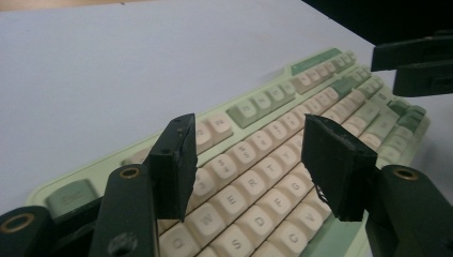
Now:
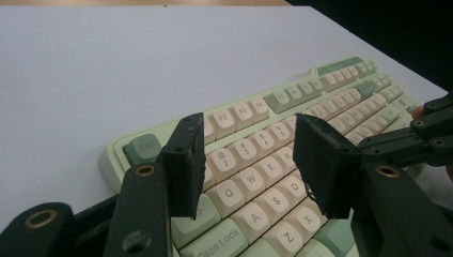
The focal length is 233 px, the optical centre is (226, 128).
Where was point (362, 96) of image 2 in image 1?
[339, 96]
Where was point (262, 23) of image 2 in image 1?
[233, 14]
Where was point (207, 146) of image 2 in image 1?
hidden
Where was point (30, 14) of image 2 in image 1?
out of view
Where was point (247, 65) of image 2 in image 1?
[215, 67]
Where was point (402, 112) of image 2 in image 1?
[382, 109]
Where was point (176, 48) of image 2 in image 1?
[133, 54]
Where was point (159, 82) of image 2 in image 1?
[111, 98]
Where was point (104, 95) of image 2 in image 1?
[41, 121]
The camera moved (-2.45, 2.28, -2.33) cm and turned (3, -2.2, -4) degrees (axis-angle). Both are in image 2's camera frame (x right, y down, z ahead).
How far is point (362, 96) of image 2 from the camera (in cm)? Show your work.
In image 1: (339, 96)
Lens distortion: small
With the camera's turn undone = (339, 96) rotated by (-3, 2.2, 4) degrees = (351, 116)
Shift in y = 116 - 96 = 20 px
Pixels from centre = 116 - 128 = -12 px
Depth = (focal length * move down - pixels from centre * move ahead) / shift = (233 * 2.28 - (-12) * (-2.33)) / 20 = (531.24 - 27.96) / 20 = 503.28 / 20 = 25.2 cm
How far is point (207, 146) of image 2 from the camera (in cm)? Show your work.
In image 1: hidden, so can't triangulate
Depth ≈ 15.4 cm
